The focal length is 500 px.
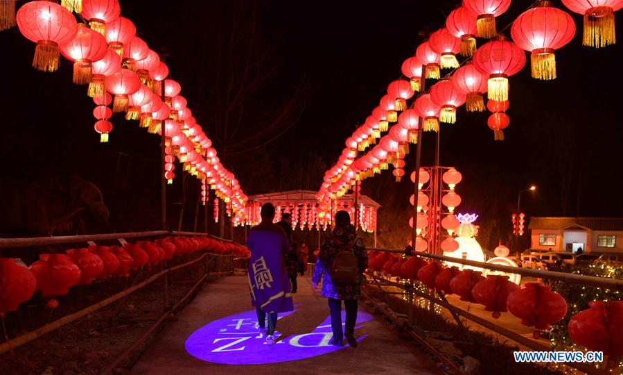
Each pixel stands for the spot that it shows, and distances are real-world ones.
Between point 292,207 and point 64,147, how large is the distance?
496 inches

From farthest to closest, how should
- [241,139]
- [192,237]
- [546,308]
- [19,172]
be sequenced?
1. [241,139]
2. [19,172]
3. [192,237]
4. [546,308]

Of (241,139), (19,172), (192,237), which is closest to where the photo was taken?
(192,237)

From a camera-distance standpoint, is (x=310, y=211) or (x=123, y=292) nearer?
(x=123, y=292)

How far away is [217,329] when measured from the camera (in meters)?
6.80

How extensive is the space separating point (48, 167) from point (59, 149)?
0.80m

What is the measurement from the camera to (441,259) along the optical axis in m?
5.26

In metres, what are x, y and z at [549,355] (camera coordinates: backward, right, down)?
(-3.64, 1.72, 1.22)

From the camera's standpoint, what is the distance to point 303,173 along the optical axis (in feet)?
116

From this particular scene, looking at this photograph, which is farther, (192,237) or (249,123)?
(249,123)

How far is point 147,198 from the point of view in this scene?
72.0 feet

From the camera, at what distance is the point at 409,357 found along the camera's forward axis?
5.43 metres

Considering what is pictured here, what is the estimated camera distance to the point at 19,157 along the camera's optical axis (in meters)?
13.5

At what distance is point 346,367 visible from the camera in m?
5.04

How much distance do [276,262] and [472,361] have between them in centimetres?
250

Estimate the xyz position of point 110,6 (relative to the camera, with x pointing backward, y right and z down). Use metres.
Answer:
(-6.32, -2.52, -2.26)

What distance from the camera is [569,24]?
17.1 feet

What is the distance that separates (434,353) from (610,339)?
2.86 metres

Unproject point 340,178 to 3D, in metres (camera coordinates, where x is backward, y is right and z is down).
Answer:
(-18.88, 1.09, -0.35)

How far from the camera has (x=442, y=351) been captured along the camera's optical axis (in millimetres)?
6199

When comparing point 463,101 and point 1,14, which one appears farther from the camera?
point 463,101

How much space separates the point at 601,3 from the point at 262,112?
882 inches

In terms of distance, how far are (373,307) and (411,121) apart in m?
3.86
